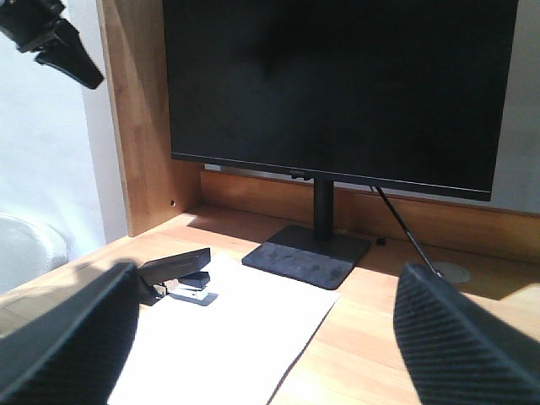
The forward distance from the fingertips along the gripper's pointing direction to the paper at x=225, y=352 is 28.6 centimeters.
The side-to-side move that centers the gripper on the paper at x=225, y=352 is 4.6 centimeters to the left.
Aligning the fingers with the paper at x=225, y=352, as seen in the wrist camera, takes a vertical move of 28.1 centimeters down.
